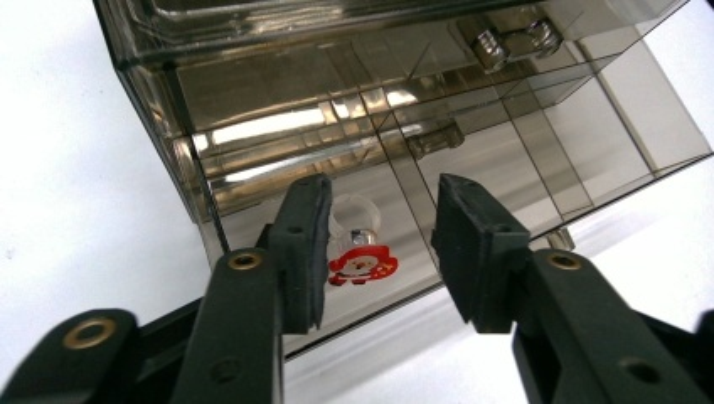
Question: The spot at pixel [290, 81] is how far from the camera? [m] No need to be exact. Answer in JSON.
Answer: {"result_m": 0.10}

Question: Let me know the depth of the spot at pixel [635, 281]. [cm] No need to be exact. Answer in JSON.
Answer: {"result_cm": 21}

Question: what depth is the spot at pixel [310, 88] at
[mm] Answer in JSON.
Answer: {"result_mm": 106}

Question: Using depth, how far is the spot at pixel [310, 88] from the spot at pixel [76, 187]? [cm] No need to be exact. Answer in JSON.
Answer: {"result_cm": 12}

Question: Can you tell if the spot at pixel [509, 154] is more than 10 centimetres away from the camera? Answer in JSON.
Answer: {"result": true}

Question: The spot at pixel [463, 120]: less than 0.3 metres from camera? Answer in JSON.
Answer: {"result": true}

